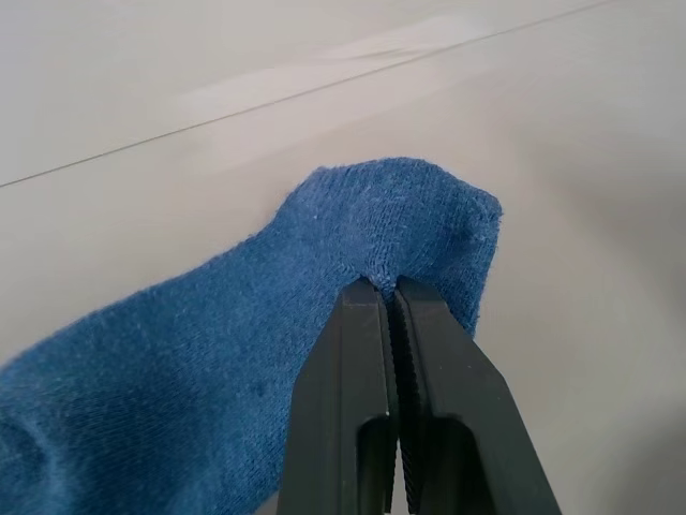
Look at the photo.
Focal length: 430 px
Where in the image can you see the blue sock? Answer: (322, 269)
If I drew a straight line from point (326, 356) to point (165, 465), how long would it be? (in inches) Just the number. Answer: 2.1
